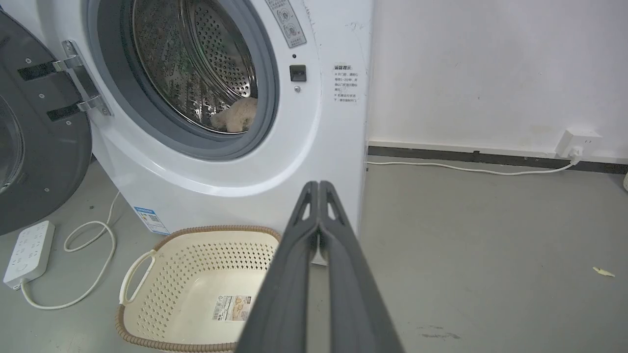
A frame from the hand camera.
The range from the camera to the socket at [579, 142] is 74 cm.
Of pixel [281, 57] and pixel [391, 268], the shallower in depth is pixel [281, 57].
Between pixel [483, 265] and pixel [95, 213], the one lying at greater depth is pixel [95, 213].
Of pixel [453, 261] and pixel [435, 336], the one nearer the lens is pixel [435, 336].
A string stretched from pixel [453, 261] to the socket at [579, 142] would measure 62 cm.
Seen from the camera, pixel [117, 226] lies at a depth of 80 cm.
Straight-line distance, pixel [95, 213] to pixel [483, 265]: 126 cm.
